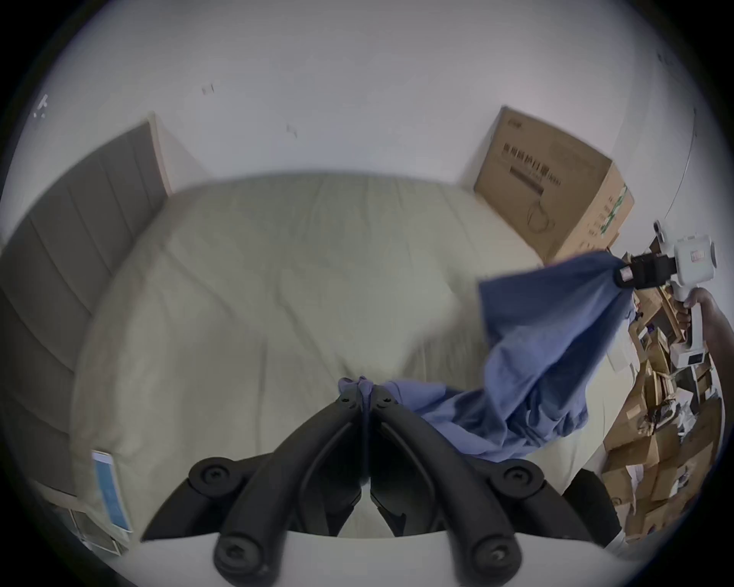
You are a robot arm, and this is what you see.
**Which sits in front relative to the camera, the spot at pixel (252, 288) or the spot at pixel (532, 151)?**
the spot at pixel (252, 288)

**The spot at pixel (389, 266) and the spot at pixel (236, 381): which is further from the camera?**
the spot at pixel (389, 266)

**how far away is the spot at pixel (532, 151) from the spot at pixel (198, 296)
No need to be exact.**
121 cm

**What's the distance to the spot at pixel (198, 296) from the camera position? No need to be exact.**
35 cm

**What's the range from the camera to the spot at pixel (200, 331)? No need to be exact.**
31 cm

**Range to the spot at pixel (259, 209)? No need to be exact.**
56 cm

